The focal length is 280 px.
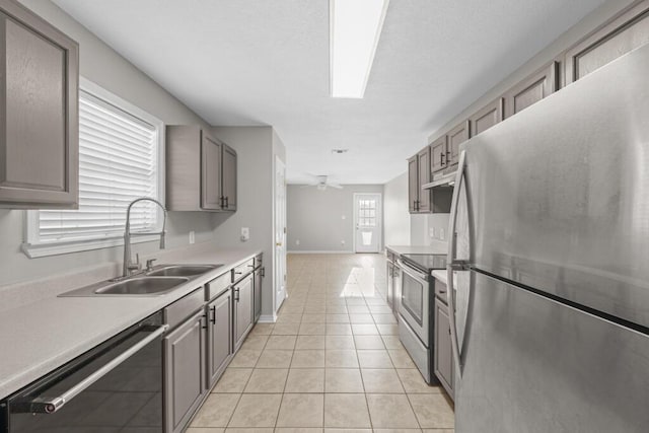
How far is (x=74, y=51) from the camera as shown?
123 centimetres

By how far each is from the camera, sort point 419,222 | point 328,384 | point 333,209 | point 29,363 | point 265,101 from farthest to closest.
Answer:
point 333,209 → point 419,222 → point 265,101 → point 328,384 → point 29,363

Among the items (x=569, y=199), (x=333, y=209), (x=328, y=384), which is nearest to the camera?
(x=569, y=199)

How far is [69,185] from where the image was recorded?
121cm

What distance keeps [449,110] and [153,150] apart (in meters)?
2.89

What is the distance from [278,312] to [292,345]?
967mm

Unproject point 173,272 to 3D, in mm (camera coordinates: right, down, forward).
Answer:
(-1230, 456, 2309)

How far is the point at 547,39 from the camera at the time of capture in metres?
1.75

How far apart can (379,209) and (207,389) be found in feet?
28.0

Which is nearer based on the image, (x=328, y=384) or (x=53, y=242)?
(x=53, y=242)

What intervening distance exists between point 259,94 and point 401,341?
111 inches

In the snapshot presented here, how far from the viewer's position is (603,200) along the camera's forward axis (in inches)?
23.6

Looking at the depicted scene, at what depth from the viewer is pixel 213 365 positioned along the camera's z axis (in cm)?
207

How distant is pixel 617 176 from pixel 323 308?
378cm

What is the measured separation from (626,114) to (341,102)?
246 cm

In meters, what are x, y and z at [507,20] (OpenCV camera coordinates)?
(1.04, -1.11, 1.60)

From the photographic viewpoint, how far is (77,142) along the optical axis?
124 centimetres

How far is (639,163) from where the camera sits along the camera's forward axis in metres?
0.54

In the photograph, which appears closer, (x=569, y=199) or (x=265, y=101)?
(x=569, y=199)

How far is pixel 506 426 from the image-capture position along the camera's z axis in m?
0.88

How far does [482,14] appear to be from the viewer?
61.2 inches

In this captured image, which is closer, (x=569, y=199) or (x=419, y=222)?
(x=569, y=199)

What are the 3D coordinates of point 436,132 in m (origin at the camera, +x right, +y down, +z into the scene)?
(1.46, -1.10, 3.68)
